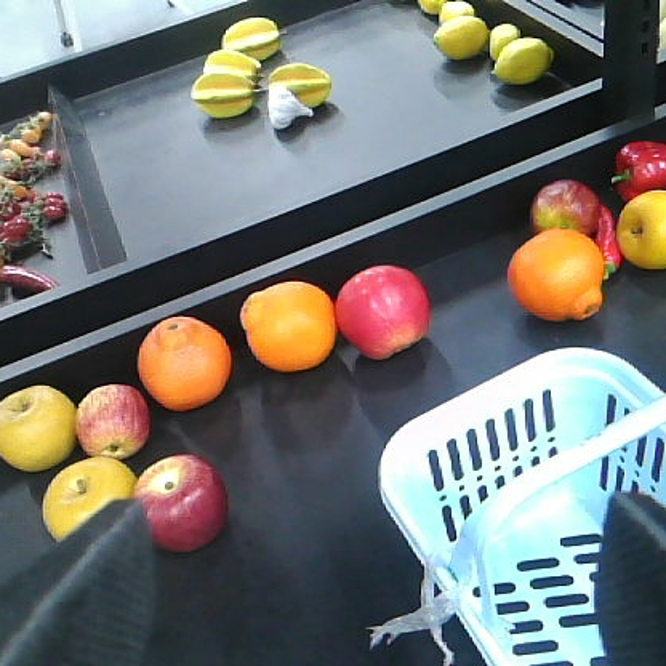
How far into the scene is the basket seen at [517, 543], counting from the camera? ~63.4 cm
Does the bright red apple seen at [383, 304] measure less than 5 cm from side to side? no
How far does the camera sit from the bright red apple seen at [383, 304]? ~75.8 cm
